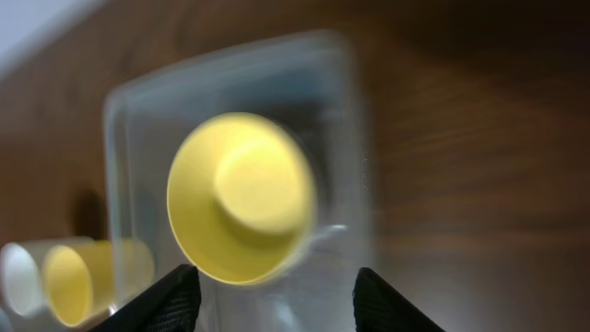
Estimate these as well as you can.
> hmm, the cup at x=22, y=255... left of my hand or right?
left
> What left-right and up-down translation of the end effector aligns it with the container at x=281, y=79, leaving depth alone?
0.2 inches right and 1.3 inches up
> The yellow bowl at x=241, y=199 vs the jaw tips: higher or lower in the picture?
higher
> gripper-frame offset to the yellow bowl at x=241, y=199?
1.0 inches left, 2.2 inches down and 6.2 inches forward
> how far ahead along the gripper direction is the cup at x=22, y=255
approximately 7.9 inches
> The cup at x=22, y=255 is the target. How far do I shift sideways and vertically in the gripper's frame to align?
10.8 inches left and 5.9 inches down
